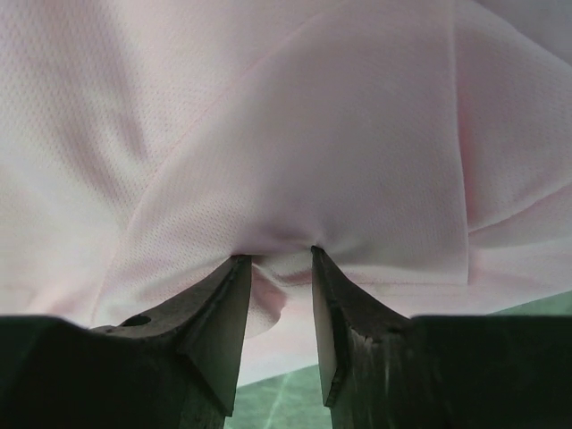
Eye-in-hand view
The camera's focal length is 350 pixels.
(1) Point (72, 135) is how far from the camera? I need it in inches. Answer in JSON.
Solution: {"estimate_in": 4.3}
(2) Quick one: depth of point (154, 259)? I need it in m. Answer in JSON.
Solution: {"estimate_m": 0.137}
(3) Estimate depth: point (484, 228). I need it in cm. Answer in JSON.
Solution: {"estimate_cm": 13.5}
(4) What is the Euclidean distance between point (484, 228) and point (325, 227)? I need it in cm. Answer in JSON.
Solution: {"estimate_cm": 6.2}
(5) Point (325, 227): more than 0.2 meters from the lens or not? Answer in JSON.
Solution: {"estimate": false}
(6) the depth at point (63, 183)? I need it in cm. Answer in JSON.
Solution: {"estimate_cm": 12.0}
